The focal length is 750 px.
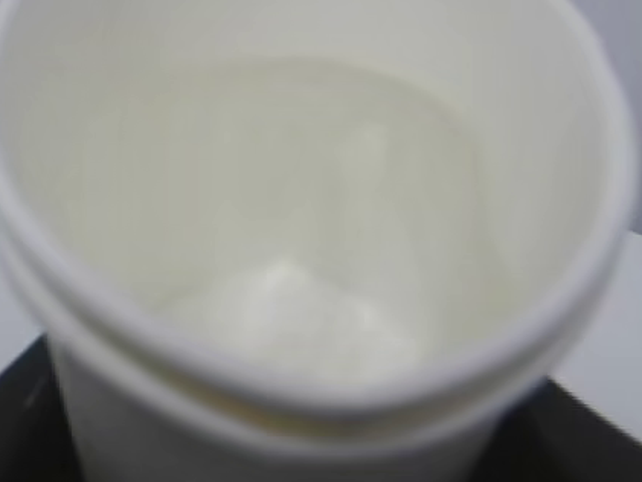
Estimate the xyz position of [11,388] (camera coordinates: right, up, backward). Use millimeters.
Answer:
(-37, -18, -89)

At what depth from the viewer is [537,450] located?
0.080 metres

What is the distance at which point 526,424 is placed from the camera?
8.5cm

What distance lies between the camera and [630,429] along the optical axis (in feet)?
0.714

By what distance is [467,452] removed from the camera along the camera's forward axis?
9.8 cm

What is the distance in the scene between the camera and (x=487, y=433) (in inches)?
3.61

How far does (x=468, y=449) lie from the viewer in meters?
0.098

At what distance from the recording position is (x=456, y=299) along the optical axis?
114 mm

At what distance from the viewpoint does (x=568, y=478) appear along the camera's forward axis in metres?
0.075

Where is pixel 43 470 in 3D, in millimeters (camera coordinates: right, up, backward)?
(-32, -26, -86)

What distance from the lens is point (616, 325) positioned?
25.3 cm

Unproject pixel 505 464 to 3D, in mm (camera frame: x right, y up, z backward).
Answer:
(20, -24, -87)
